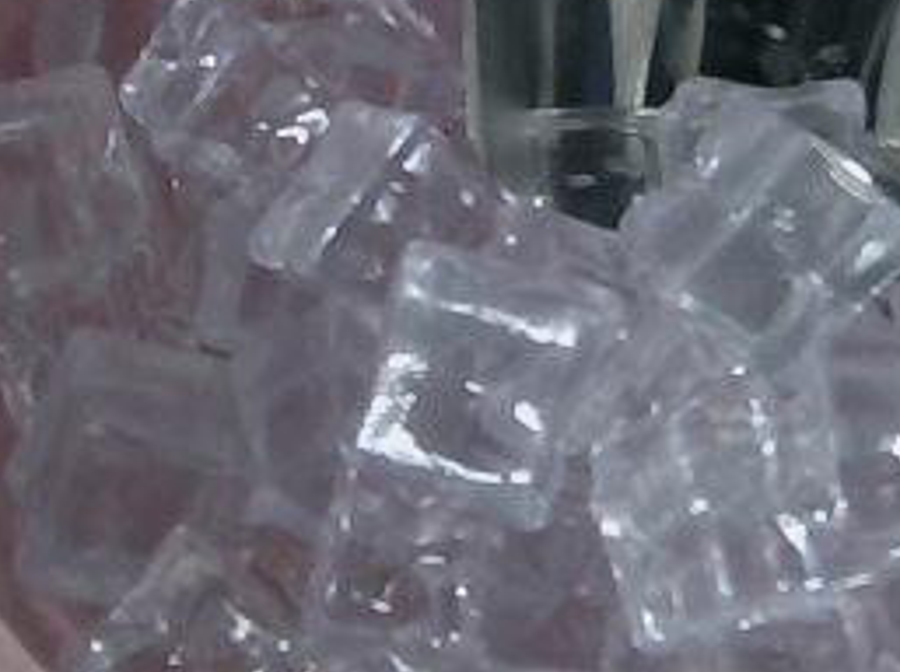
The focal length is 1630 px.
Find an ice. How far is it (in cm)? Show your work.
Position in the image: (127, 453)
Edges: (101, 604), (156, 344)
Size in pixels = sqrt((156 - 101)**2 + (604 - 344)**2) = 266 px
True size ~ 2.9 cm
Distance from the camera = focal length * true size / size in pixels = 1630 * 2.9 / 266 = 17.8 cm
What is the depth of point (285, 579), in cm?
17.7
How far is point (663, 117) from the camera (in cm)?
19.7
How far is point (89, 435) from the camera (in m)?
0.176
